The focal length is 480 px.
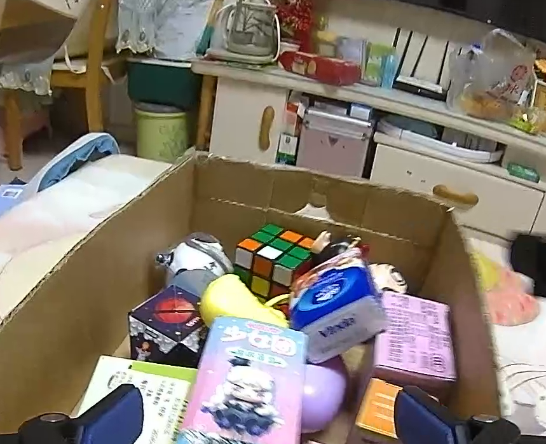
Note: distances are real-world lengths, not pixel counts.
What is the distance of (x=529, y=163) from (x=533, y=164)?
14 mm

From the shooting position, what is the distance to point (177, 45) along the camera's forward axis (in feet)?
4.697

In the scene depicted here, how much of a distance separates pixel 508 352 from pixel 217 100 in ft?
3.808

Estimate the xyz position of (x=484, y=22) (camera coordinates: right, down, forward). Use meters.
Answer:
(0.618, -0.609, 1.233)

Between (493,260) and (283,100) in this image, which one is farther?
(283,100)

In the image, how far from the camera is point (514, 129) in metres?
1.177

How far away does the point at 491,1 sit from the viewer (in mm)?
1194

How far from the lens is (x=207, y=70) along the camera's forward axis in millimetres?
1333

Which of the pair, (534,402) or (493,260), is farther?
(493,260)

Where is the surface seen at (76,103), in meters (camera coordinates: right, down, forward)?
(-0.719, -0.454, 1.627)

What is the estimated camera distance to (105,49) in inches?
50.83

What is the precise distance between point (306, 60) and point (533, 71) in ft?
2.005

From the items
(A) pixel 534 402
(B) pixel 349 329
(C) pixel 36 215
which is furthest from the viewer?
(C) pixel 36 215

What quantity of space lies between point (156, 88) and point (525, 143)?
1082 millimetres

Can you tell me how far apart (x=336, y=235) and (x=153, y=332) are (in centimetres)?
15.9

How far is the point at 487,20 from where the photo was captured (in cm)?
122.2

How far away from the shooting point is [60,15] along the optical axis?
112.6cm

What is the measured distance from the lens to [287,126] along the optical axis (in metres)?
1.304

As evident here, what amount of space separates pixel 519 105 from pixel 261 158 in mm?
742

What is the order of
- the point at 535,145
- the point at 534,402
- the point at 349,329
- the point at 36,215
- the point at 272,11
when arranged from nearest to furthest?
the point at 349,329
the point at 534,402
the point at 36,215
the point at 535,145
the point at 272,11

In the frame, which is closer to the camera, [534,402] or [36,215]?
[534,402]

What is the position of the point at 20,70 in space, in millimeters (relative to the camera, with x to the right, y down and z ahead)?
(-748, -476, 1240)

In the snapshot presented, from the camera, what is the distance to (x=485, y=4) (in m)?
1.204
